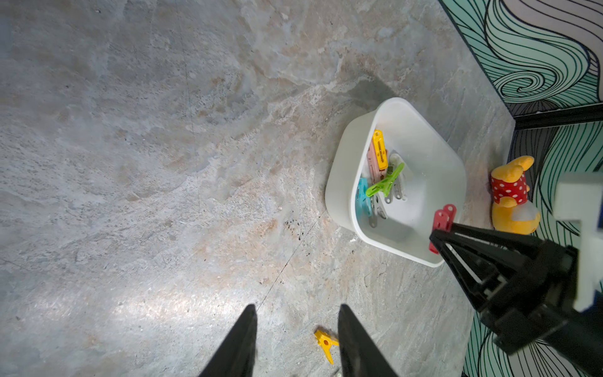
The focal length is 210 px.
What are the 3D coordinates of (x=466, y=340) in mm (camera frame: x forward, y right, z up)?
(567, 455, -372)

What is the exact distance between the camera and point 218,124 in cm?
20.9

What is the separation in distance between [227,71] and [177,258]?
17.7 centimetres

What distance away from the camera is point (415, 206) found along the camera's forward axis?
39.2 centimetres

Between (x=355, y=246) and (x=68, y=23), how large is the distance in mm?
362

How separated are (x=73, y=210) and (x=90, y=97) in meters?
0.082

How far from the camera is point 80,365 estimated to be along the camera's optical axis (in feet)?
0.564

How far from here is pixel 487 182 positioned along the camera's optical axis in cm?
55.2

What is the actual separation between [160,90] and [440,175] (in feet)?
1.365

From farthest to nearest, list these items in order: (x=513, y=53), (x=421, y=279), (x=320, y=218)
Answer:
(x=513, y=53), (x=421, y=279), (x=320, y=218)

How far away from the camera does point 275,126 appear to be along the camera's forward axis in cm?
24.0

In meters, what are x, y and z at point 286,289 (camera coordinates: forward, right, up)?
(0.266, -0.014, -0.114)

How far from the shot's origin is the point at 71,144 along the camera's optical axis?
0.158 metres

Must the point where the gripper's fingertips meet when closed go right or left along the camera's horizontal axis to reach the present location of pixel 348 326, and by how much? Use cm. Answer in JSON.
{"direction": "right", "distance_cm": 1.9}

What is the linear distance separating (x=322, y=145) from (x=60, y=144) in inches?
9.47

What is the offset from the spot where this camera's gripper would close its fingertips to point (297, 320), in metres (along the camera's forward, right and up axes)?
(0.183, 0.000, -0.107)

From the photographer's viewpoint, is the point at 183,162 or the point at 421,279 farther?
the point at 421,279

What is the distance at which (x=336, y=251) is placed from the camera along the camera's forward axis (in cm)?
30.4

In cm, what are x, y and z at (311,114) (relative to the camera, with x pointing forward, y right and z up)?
(26.2, 1.7, 9.0)

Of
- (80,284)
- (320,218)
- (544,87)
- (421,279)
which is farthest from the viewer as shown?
(544,87)

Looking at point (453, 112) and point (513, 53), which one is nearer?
point (453, 112)

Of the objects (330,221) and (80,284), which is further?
(330,221)

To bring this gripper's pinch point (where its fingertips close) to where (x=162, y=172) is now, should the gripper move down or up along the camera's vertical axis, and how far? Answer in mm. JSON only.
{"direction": "up", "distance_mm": 68}

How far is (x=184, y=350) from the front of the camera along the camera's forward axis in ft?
0.693

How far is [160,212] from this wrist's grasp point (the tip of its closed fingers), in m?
0.161

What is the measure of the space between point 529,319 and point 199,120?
32.1cm

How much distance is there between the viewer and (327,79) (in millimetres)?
271
